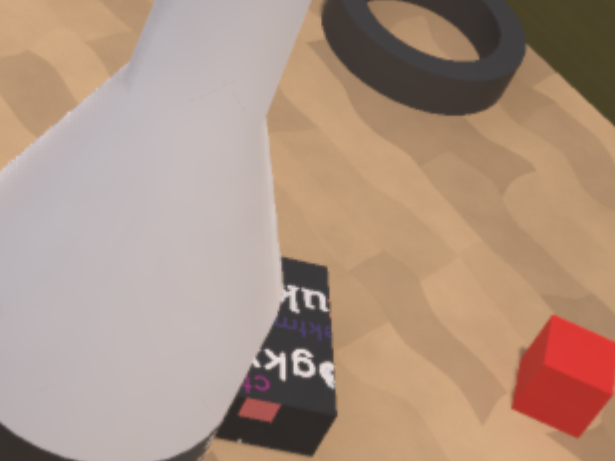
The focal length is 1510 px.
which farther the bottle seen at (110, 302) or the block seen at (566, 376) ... The block.
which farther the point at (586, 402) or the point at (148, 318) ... The point at (586, 402).
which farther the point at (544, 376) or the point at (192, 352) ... The point at (544, 376).
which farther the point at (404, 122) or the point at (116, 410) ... The point at (404, 122).
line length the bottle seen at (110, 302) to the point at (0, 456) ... 0.062 m.
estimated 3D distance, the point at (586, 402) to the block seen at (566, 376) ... 0.016 m.
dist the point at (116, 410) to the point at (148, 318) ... 0.027 m.
